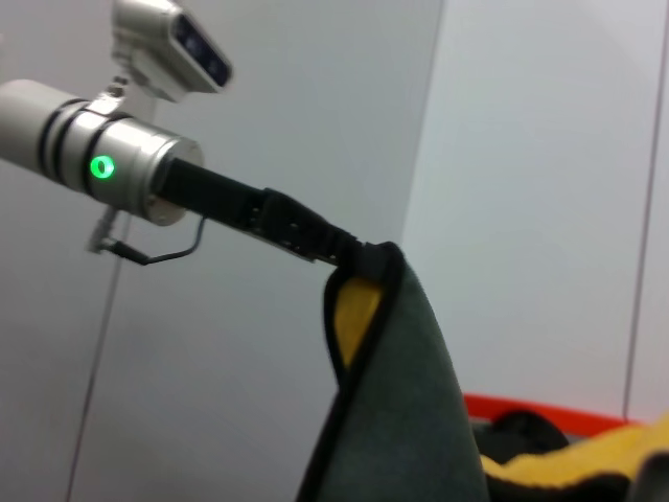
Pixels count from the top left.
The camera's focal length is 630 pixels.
The depth at the spot at x=7, y=366 is 68.0 centimetres.
In the real scene, the spot at x=441, y=253 and the spot at x=7, y=366 are separated by 52.8 centimetres, point to point.
Relative to the camera, the spot at x=532, y=110 sits at a depth of 74.5 centimetres.
Looking through the camera, the spot at x=441, y=253 is about 84.1 centimetres away.
From where the picture was taken, the spot at x=312, y=428 is about 84.9 centimetres away.
The picture puts the spot at x=522, y=84 at a depth of 77.1 centimetres.
